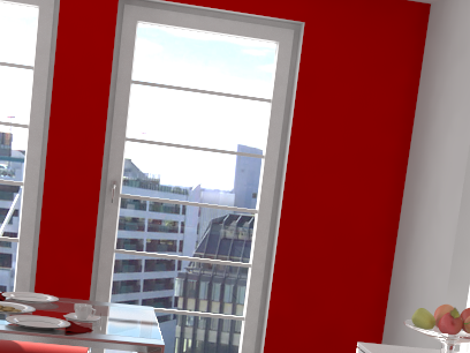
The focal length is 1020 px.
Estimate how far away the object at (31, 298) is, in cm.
392.7
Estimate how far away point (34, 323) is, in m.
3.427
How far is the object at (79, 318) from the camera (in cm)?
364.1
